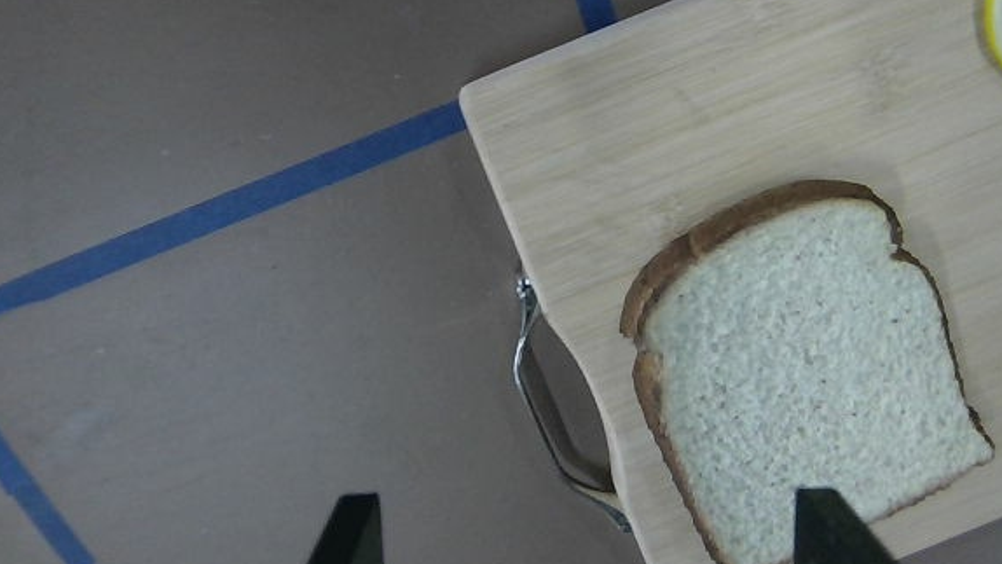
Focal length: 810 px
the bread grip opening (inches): 4.0
